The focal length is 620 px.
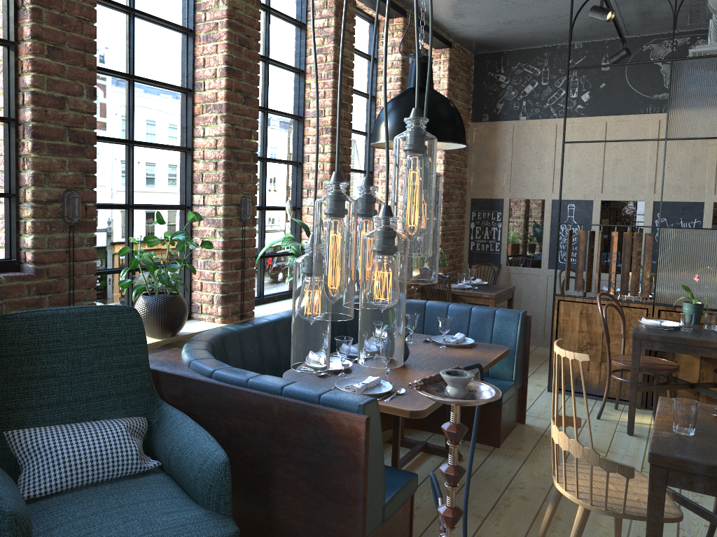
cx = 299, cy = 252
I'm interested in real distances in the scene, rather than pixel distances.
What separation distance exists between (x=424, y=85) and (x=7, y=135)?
204 centimetres

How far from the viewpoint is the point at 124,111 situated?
3.26m

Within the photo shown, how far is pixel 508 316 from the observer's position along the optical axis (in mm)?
4279

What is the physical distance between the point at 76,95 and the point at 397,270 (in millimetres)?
2129

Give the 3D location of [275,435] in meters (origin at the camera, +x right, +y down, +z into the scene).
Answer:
(-0.09, 0.71, 2.39)

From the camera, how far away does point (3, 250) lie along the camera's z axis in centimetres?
258

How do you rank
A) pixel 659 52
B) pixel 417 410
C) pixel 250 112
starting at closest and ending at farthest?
pixel 417 410
pixel 250 112
pixel 659 52

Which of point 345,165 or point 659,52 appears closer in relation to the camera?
point 345,165

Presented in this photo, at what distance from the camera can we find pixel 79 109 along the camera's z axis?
2678 mm

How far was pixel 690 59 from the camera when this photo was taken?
4568 mm

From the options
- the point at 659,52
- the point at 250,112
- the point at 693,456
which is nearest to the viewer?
the point at 693,456

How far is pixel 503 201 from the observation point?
23.1 ft

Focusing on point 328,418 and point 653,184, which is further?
point 653,184

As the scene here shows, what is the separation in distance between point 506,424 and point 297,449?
2.28 metres

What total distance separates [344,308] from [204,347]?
2.03 meters

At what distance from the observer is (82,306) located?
249 centimetres

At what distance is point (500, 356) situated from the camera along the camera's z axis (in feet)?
12.1

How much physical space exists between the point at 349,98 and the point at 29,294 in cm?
297

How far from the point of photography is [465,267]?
7.32 m

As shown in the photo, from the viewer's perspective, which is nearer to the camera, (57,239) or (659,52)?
(57,239)

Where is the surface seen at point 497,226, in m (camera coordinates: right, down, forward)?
(2.27, -0.30, 7.10)

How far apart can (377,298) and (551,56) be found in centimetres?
665

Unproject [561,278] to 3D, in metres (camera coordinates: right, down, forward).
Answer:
(2.87, 0.29, 6.76)
